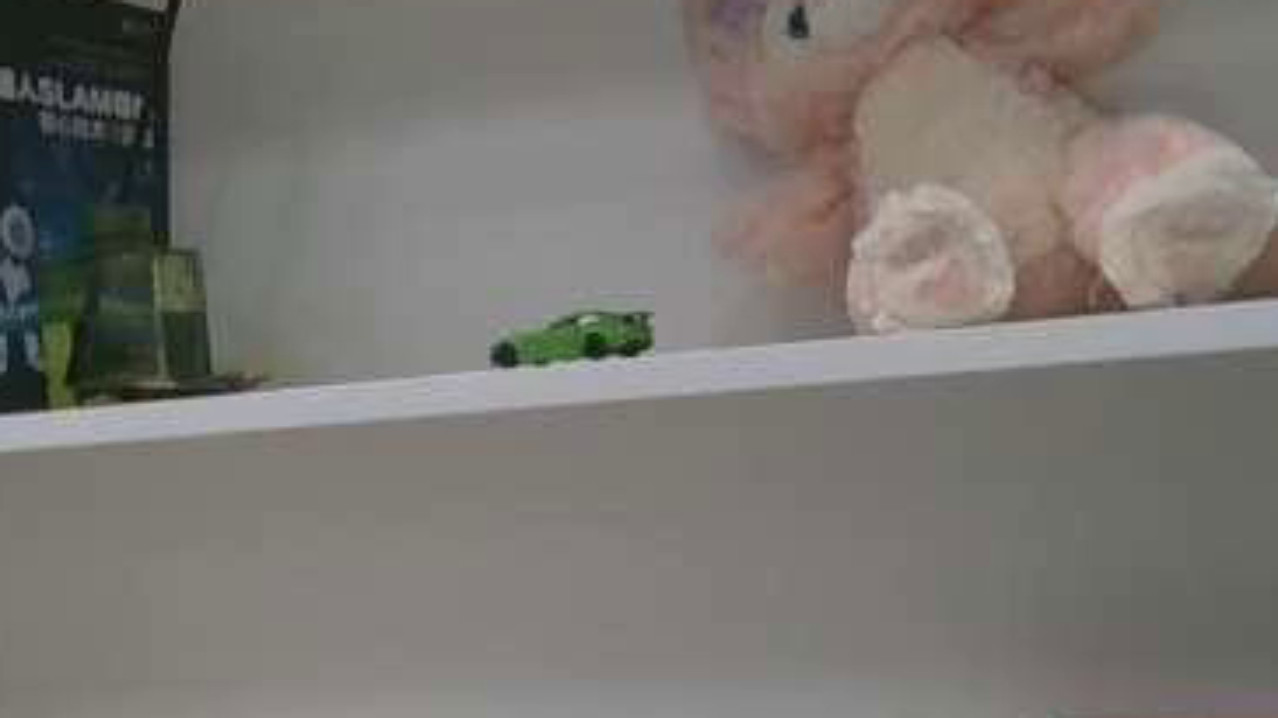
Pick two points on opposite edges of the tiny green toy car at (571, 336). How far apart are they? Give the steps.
True size ≈ 7.9 cm
Opposite edges: (493, 343), (650, 330)
Size in pixels = √((650 - 493)² + (343 - 330)²) = 158 px
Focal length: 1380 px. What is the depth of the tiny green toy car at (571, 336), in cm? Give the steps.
Depth = focal length · true size / size in pixels = 1380 · 7.9 / 158 = 69.0 cm
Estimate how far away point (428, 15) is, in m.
0.862
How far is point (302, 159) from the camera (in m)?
0.897
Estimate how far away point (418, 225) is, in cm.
87.6
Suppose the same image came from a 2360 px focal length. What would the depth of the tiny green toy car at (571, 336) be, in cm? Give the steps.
Depth = focal length · true size / size in pixels = 2360 · 7.9 / 158 = 118.0 cm
